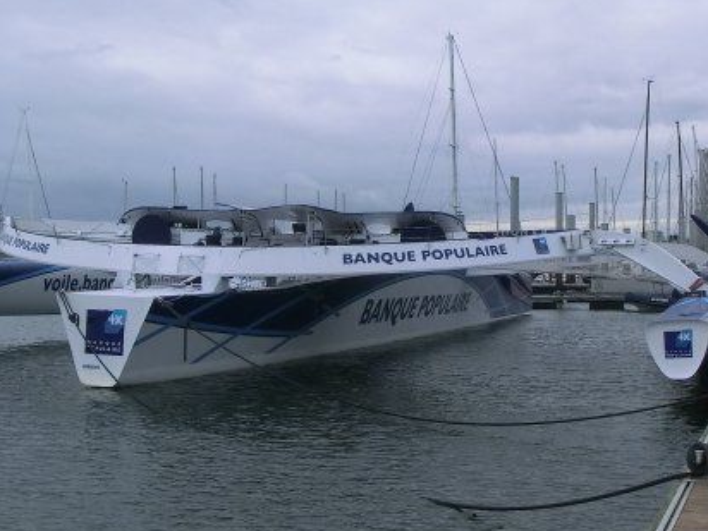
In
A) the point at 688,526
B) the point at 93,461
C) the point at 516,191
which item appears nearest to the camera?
the point at 688,526

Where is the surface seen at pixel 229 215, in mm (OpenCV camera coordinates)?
(-2672, -1068, 21579)

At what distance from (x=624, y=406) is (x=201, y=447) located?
6780 mm

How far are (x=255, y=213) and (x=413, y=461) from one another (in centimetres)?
1070

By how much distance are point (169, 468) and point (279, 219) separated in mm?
10776

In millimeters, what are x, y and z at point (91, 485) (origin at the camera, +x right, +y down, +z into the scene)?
(-2582, 2169, 9846)

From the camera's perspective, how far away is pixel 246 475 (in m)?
10.4

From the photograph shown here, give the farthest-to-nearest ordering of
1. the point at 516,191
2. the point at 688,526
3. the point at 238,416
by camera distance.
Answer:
the point at 516,191 → the point at 238,416 → the point at 688,526

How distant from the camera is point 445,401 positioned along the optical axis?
635 inches

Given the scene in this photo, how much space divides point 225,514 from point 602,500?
10.9 feet

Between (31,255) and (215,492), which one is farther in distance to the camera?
(31,255)

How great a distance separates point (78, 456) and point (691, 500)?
22.3ft

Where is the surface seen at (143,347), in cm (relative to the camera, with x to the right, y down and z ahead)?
(-351, 138, 1670)

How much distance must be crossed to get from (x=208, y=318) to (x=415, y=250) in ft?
13.2

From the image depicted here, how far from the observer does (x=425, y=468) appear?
10.7 m

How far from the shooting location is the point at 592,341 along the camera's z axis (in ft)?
93.9

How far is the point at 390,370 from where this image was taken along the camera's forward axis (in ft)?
67.8

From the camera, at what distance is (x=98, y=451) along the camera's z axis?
38.0 feet

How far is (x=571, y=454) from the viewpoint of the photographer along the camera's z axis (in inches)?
446

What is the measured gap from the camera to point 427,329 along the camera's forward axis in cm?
2966

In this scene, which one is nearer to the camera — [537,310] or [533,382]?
[533,382]

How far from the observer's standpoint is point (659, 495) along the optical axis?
30.6 ft

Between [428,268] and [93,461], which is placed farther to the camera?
[428,268]
